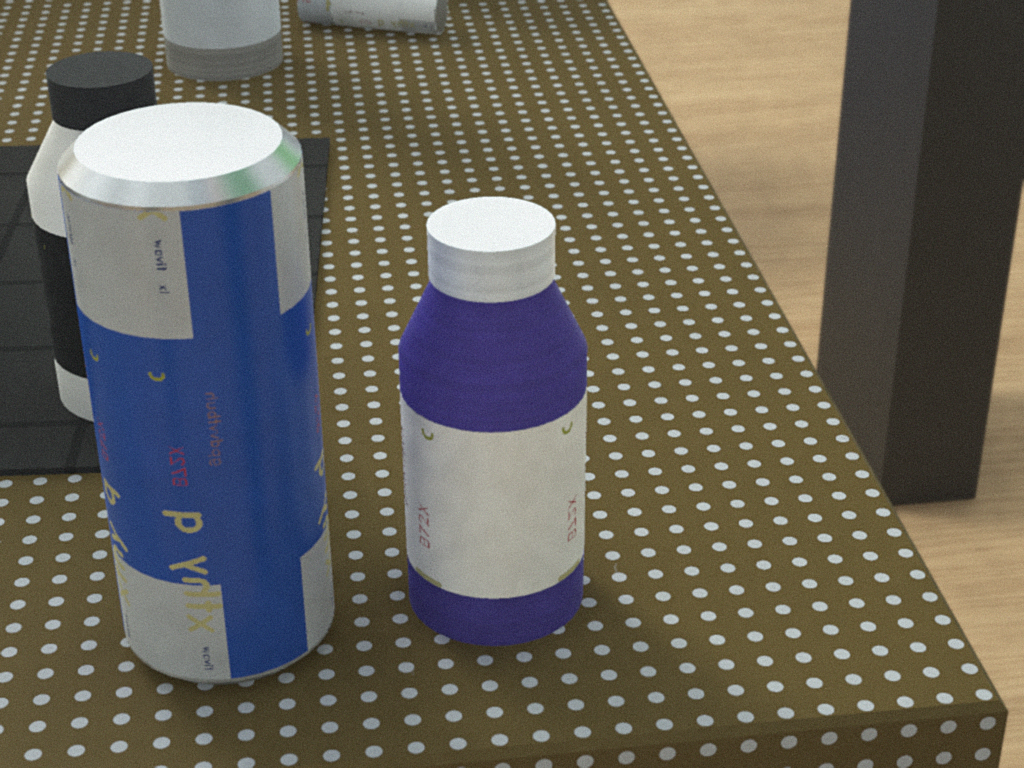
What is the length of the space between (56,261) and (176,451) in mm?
140

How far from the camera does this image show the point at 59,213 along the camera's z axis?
1.651 feet

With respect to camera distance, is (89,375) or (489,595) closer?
(89,375)

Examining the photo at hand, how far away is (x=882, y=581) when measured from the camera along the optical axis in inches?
18.47

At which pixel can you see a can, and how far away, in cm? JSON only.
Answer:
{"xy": [203, 384], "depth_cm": 38.7}

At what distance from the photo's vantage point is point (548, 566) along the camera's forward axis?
439 millimetres

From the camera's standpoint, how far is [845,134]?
6.237ft

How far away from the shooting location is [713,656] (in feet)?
1.452

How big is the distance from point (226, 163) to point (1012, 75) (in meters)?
1.399

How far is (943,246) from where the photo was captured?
1730 millimetres

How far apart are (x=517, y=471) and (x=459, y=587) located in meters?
0.038

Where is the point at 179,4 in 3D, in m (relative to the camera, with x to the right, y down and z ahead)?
(-0.147, -0.168, 0.782)

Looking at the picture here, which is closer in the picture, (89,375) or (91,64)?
(89,375)

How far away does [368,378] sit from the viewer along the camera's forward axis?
56.4 cm

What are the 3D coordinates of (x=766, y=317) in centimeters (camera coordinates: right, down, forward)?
(8.6, -2.2, 59.8)

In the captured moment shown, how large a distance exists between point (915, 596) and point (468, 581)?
0.119 metres

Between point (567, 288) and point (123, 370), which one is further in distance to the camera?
point (567, 288)

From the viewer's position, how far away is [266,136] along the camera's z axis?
38.8 centimetres
